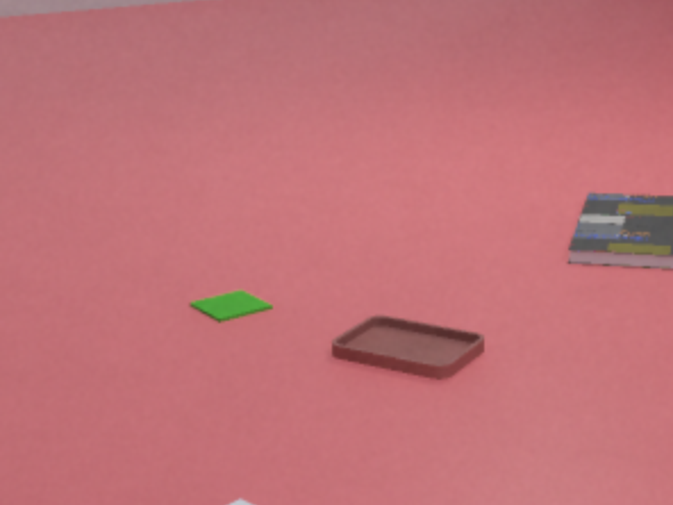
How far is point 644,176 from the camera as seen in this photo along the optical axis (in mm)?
1536

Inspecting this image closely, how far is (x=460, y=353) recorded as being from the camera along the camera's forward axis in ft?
3.20

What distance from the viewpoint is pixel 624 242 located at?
48.51 inches

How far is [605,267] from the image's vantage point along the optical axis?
120.5cm

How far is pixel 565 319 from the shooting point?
1073 mm
